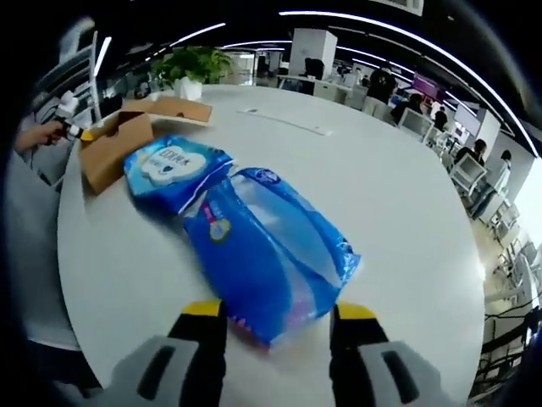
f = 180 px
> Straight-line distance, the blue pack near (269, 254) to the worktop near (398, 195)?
27.4cm.
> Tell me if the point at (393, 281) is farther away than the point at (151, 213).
No.
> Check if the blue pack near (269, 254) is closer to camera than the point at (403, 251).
Yes.
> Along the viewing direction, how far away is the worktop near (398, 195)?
26.1cm.
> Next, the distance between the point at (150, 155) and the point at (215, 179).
13.6cm.
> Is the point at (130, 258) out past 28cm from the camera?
No.
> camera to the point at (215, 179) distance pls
18.7cm.
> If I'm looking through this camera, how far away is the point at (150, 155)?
20.7cm.
